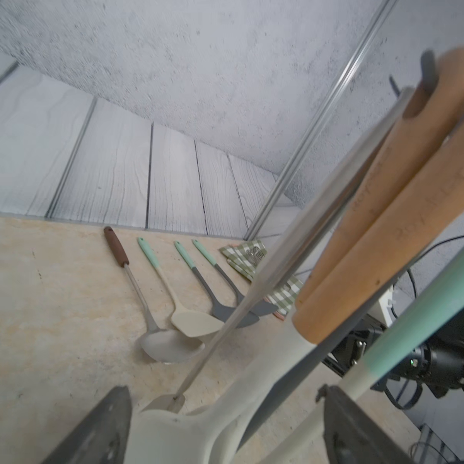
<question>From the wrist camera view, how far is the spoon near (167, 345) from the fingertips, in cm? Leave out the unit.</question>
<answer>36.6</answer>
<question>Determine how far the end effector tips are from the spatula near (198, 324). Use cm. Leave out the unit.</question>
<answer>38.9</answer>
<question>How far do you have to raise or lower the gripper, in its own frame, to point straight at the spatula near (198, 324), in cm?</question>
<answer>24.6 down</answer>
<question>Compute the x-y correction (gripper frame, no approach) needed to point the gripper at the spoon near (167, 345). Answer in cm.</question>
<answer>8.6 left and 24.8 down</answer>
